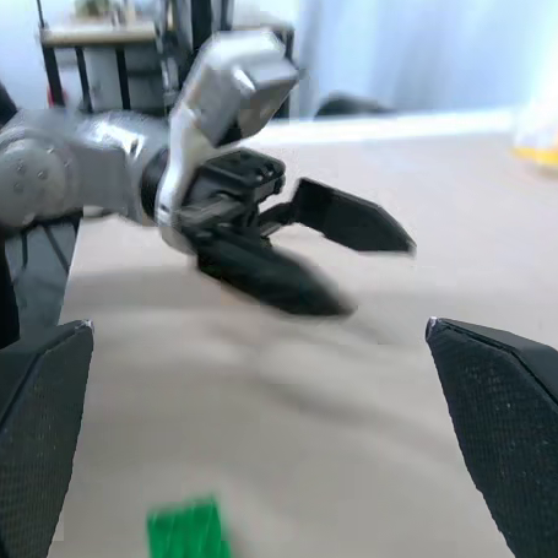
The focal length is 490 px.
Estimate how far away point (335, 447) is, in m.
0.247
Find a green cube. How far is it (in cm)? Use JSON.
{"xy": [189, 543], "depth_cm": 17.4}
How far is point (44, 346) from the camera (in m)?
0.080
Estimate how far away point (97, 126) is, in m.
0.289
